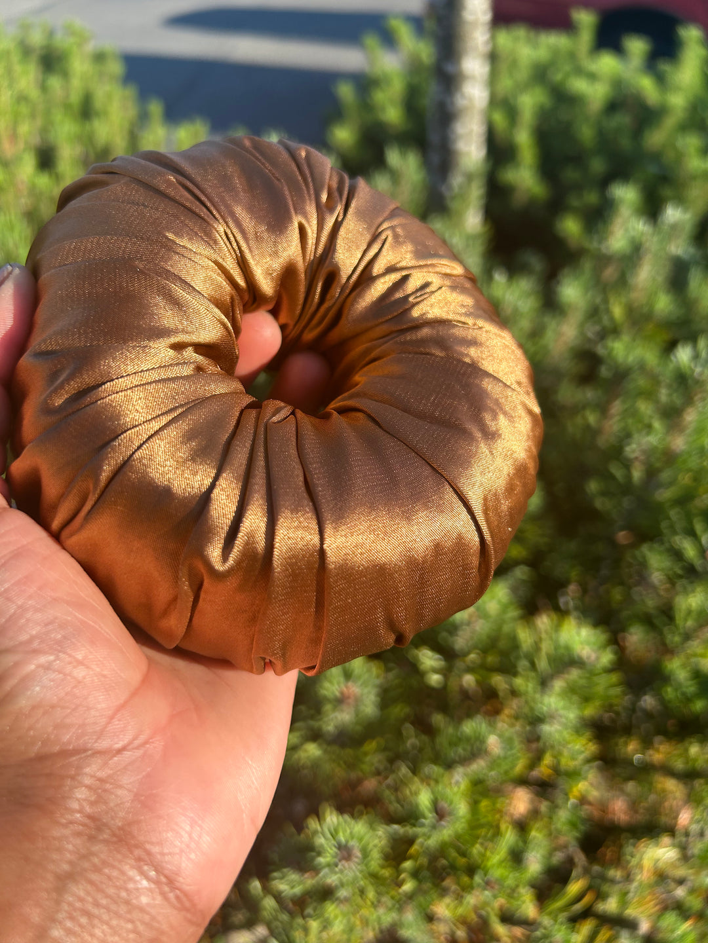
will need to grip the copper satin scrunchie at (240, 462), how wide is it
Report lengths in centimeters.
12.0 cm.
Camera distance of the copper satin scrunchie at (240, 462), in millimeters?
213 mm.
